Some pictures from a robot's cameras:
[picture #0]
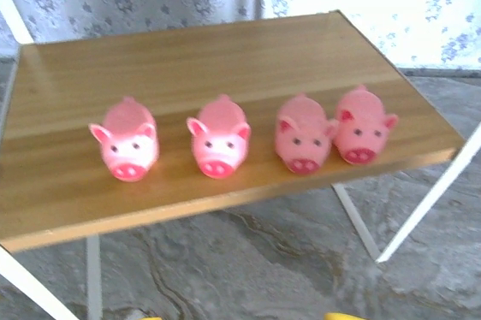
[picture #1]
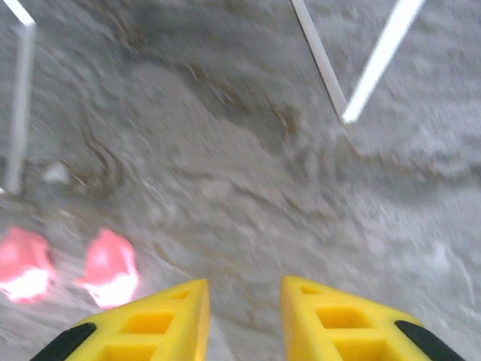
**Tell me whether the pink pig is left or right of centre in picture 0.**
right

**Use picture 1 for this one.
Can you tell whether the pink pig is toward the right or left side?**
left

